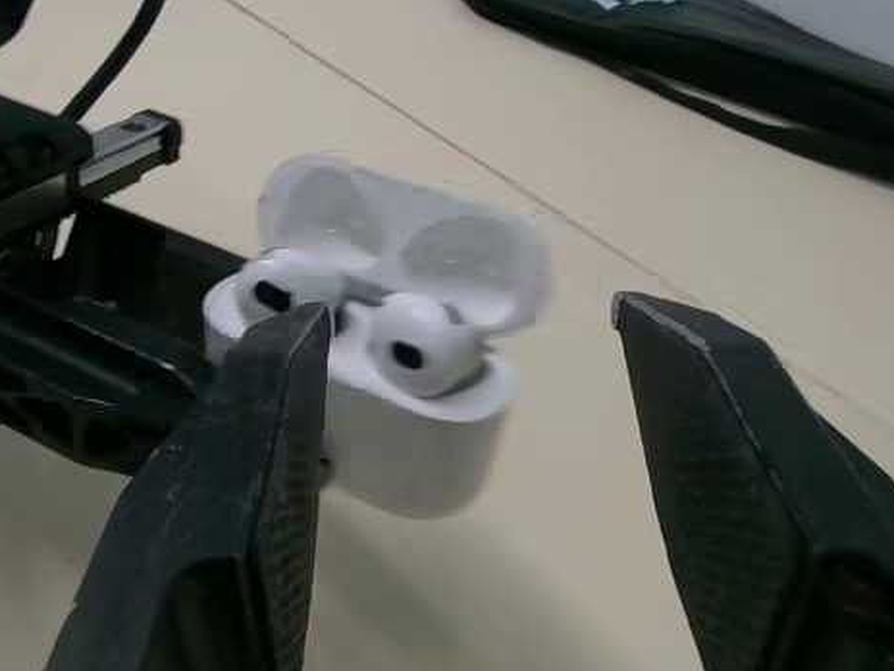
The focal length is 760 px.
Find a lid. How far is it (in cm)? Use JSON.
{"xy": [401, 236], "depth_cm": 11.0}
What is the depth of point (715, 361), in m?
0.08
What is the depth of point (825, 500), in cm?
6.1
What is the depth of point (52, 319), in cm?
12.3
